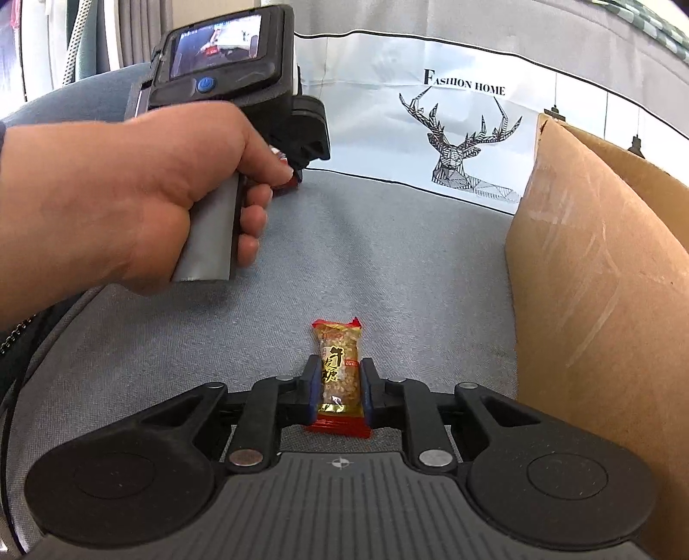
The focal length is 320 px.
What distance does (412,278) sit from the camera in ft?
0.787

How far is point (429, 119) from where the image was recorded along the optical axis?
0.411 m

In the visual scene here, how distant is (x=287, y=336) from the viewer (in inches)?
7.65

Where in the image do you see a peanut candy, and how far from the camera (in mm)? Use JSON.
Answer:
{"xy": [338, 370], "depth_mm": 138}

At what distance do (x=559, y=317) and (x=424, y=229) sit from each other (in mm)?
167

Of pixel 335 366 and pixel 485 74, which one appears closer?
pixel 335 366

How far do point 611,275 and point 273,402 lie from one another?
13.8 centimetres

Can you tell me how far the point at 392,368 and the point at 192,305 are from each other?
0.460 feet

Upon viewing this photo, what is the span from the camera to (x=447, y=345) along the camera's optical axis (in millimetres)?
195

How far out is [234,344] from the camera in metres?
0.187

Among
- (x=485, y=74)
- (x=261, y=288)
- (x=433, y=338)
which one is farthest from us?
(x=485, y=74)

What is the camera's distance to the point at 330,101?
1.465 ft

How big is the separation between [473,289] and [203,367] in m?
0.198

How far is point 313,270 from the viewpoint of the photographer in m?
0.240

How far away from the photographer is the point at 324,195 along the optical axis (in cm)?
33.0

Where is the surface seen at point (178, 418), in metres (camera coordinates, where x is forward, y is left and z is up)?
(0.076, 0.045, -0.036)

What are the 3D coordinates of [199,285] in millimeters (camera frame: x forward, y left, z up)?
(223, 105, 3)

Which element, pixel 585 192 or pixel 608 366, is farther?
pixel 585 192
